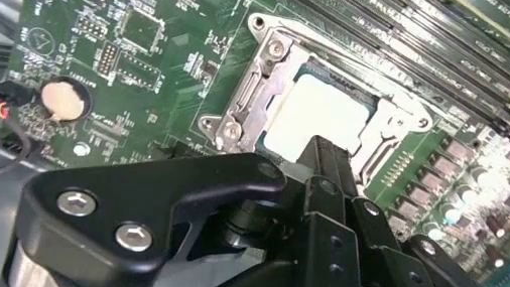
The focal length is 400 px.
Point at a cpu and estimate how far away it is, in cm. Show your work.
Location: (314, 115)
Edge pixels: (274, 104), (357, 146)
Apparent size = sqrt((357 - 274)^2 + (146 - 104)^2) = 93 px
True size: about 4.7 cm
Depth = focal length * true size / apparent size = 400 * 4.7 / 93 = 20.2 cm
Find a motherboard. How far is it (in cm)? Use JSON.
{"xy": [137, 32], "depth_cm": 18.6}
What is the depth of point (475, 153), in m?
0.214
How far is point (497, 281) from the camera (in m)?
0.252
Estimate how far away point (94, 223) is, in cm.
6.9
